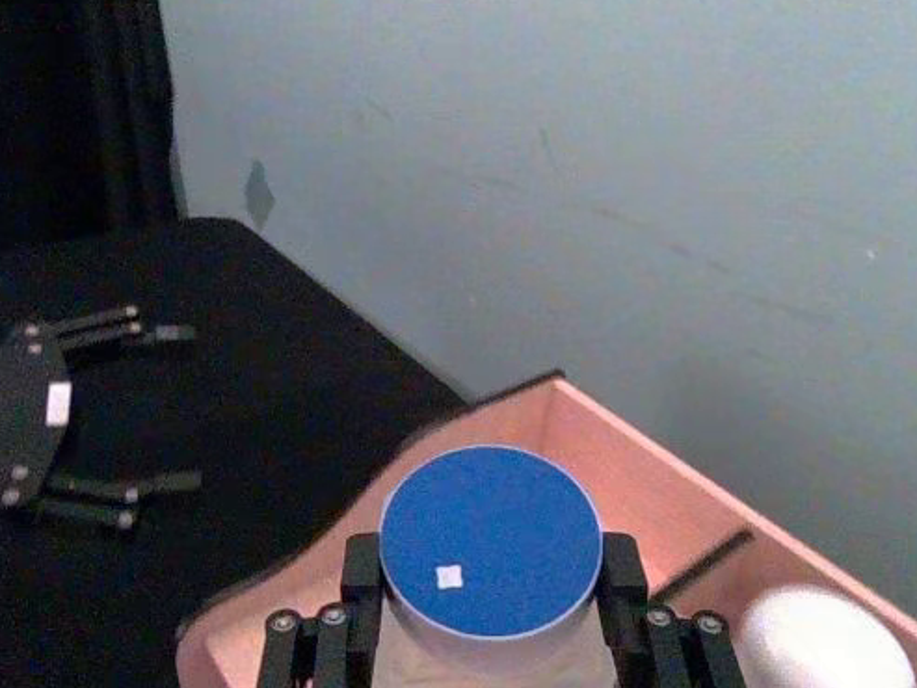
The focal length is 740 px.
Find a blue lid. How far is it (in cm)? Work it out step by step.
Pixel: (488, 530)
Edges: (380, 542), (599, 542)
Apparent size = 599 − 380 = 219 px
Physical size ≈ 4.4 cm
Distance = focal length × physical size / apparent size = 740 × 4.4 / 219 = 14.9 cm
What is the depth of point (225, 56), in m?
0.725
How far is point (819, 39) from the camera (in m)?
0.292
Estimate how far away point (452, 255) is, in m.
0.527
